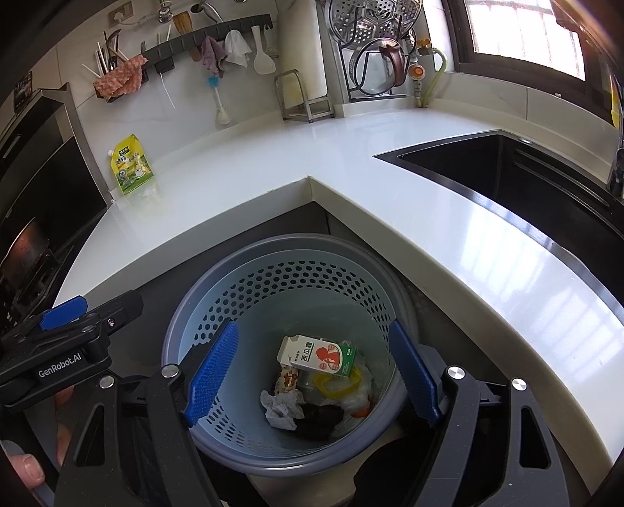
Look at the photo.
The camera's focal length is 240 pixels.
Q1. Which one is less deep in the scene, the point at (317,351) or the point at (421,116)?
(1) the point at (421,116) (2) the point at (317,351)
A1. 2

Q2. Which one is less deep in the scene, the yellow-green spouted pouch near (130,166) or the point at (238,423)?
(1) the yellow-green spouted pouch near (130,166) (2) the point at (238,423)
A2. 2

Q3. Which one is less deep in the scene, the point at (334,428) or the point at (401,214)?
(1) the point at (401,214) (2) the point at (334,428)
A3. 1

